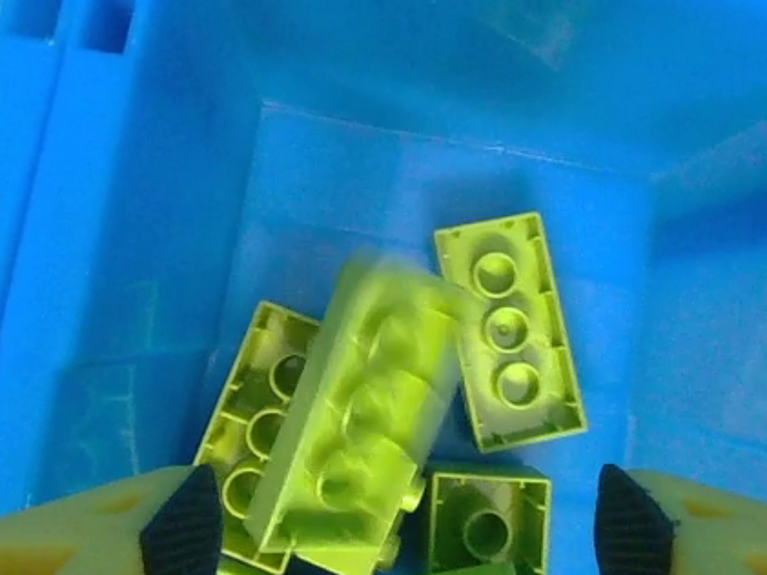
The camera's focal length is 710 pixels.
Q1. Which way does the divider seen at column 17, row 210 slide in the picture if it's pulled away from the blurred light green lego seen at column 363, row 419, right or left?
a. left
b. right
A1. a

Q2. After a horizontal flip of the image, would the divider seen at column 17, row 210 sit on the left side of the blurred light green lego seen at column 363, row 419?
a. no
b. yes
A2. a

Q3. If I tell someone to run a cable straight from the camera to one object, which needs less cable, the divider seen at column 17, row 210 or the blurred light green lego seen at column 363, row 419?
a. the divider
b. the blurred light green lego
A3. a

